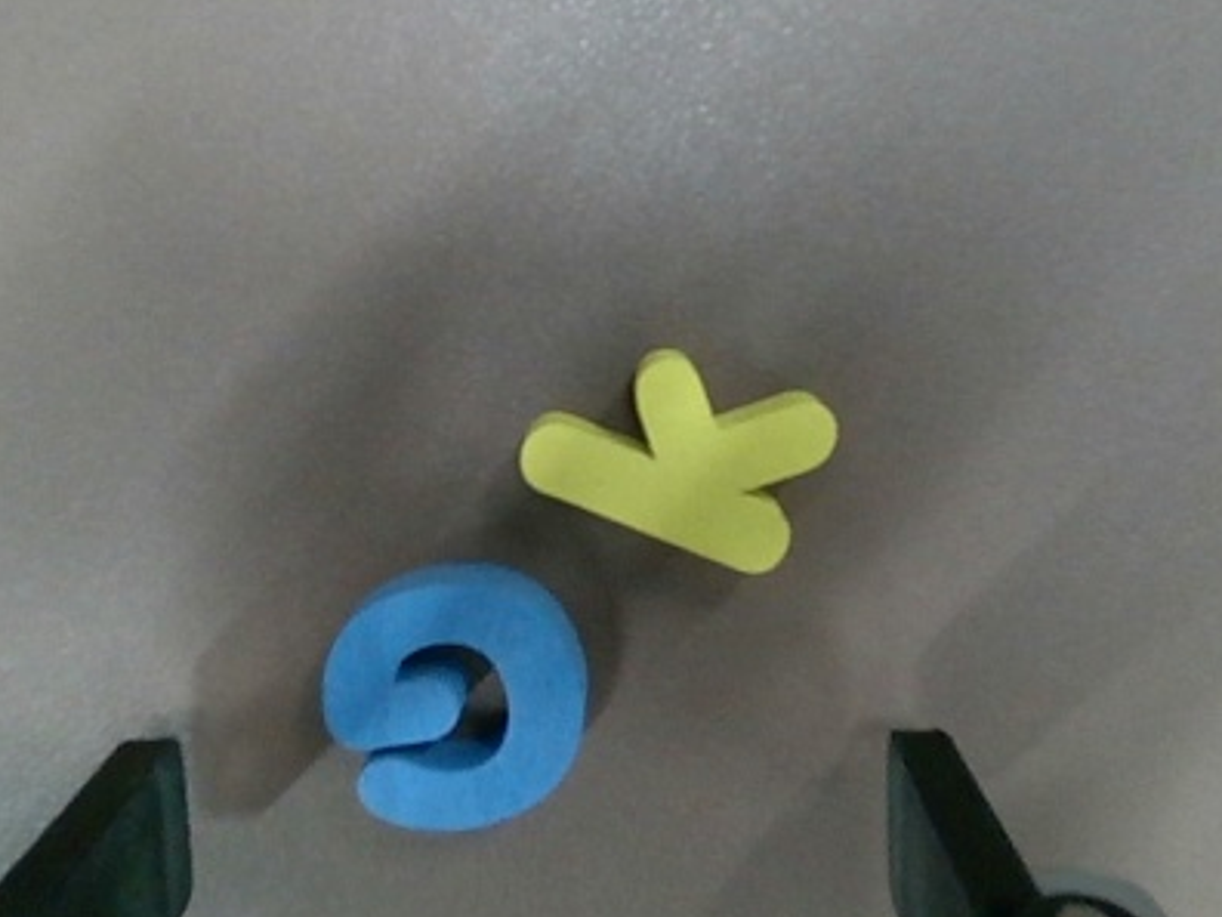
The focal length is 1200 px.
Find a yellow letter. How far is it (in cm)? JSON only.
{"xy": [686, 455], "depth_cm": 14.0}
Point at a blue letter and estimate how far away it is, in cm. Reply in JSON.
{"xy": [452, 696], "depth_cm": 14.3}
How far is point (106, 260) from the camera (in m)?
0.143
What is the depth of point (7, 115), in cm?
14.1
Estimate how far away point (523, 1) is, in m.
0.140
